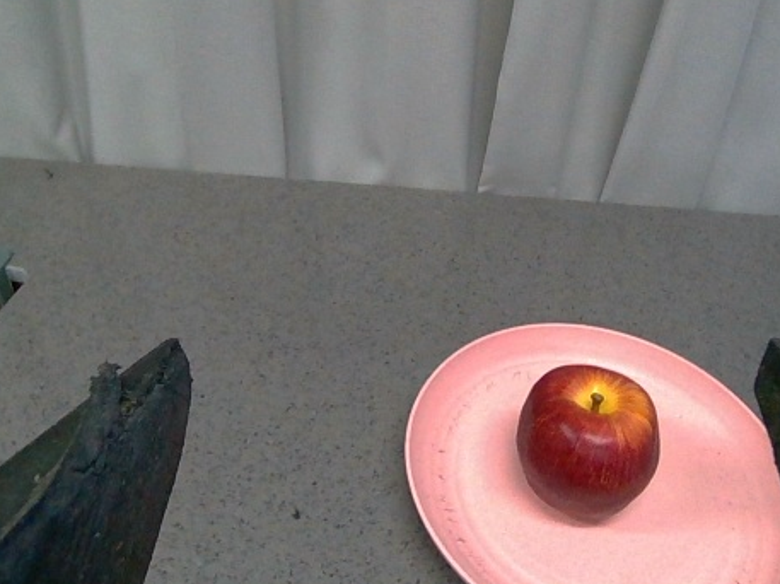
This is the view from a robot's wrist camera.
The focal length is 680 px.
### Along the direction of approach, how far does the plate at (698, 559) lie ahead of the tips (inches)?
6.0in

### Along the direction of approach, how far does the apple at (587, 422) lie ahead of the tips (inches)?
7.1in

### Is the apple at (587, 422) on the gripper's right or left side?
right

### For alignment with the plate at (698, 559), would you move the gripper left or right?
right

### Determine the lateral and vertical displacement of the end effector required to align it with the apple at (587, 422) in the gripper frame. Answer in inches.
right by 3.4in and down by 7.7in

